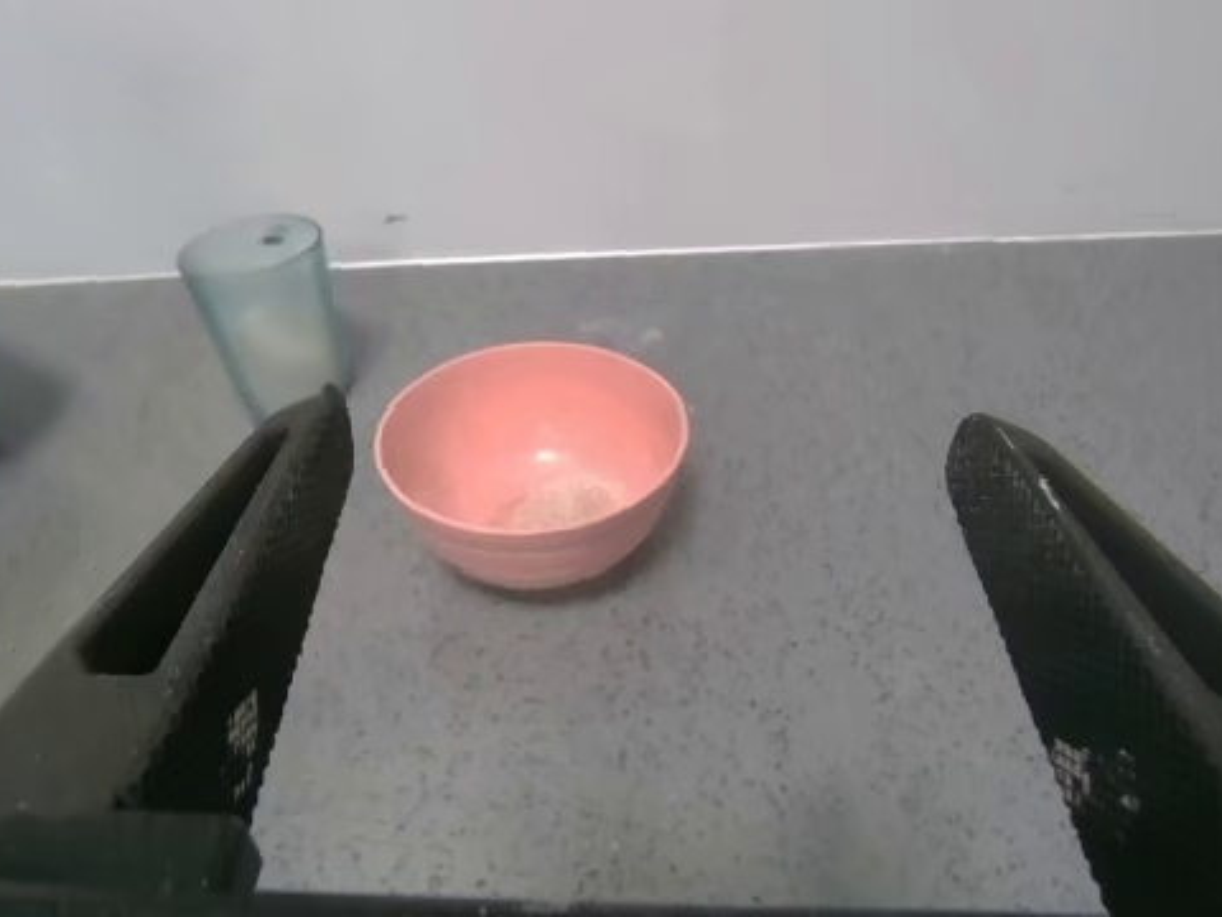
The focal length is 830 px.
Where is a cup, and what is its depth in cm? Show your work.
Position in the image: (263, 304)
Edges: (210, 334), (329, 289)
Apparent size = √((329 − 210)² + (334 − 289)²) = 127 px
True size ≈ 7.4 cm
Distance from the camera = focal length × true size / apparent size = 830 × 7.4 / 127 = 48.4 cm
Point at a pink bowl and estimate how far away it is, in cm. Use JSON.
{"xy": [530, 464], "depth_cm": 46.2}
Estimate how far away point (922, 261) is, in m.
0.664
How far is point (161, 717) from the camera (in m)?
0.069
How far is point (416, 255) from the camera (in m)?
0.700
